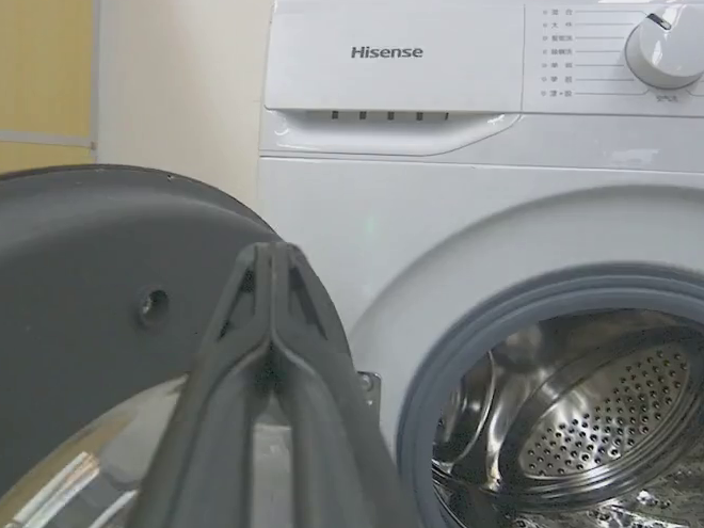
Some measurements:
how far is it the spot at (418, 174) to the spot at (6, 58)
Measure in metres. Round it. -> Close to 0.70 m.
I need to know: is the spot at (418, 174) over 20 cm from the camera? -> Yes.
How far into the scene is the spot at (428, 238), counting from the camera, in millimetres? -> 419 mm.
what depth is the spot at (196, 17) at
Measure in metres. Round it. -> 0.86 m from the camera.
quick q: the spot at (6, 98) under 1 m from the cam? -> Yes.
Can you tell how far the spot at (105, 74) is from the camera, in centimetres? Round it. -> I'd say 90 cm.
